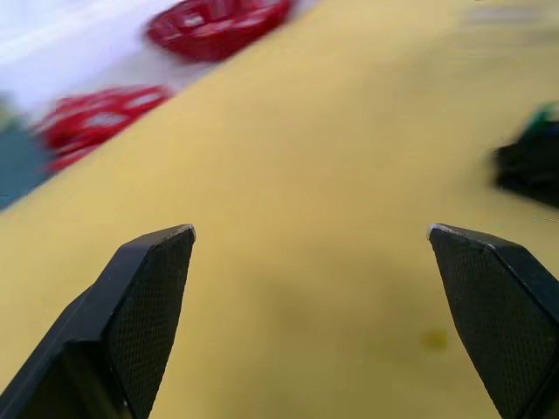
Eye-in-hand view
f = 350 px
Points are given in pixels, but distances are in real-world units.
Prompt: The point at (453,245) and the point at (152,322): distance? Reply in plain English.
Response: The real-world distance between the point at (453,245) and the point at (152,322) is approximately 74mm.

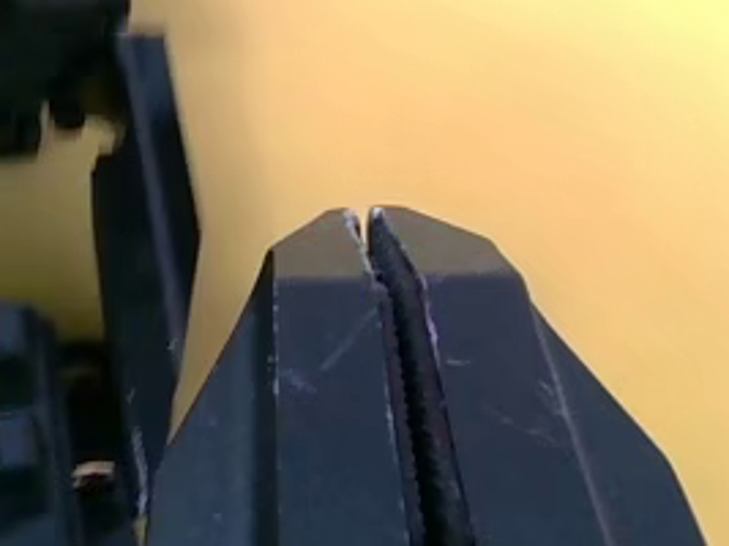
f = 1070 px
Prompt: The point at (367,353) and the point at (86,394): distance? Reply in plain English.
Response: The real-world distance between the point at (367,353) and the point at (86,394) is approximately 82mm.

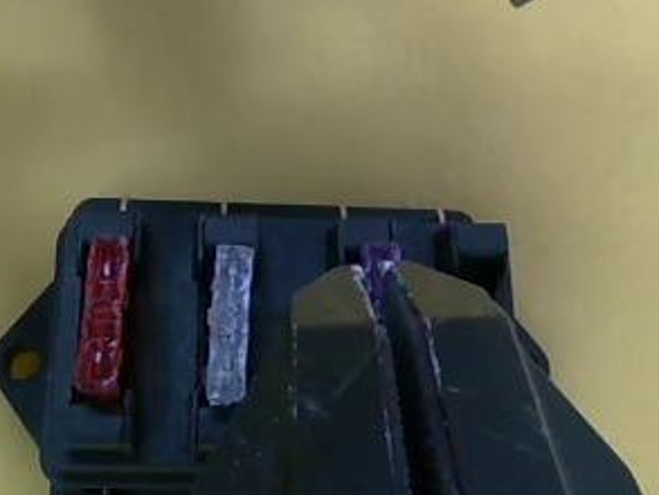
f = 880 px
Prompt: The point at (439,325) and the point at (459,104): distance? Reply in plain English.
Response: The real-world distance between the point at (439,325) and the point at (459,104) is approximately 79mm.

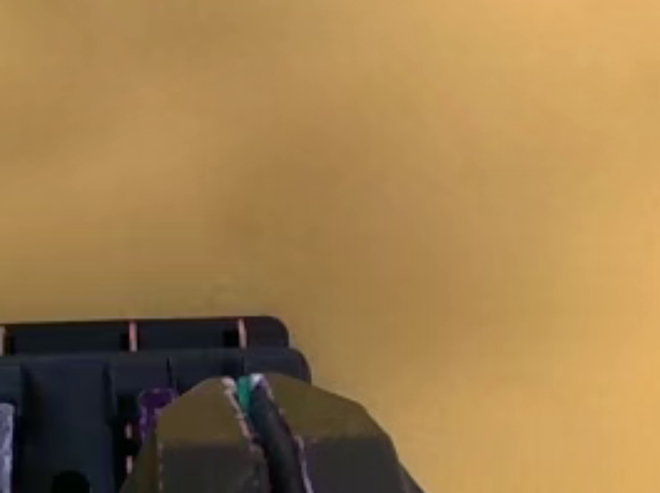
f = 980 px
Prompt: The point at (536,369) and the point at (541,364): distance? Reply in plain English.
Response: The real-world distance between the point at (536,369) and the point at (541,364) is approximately 1mm.

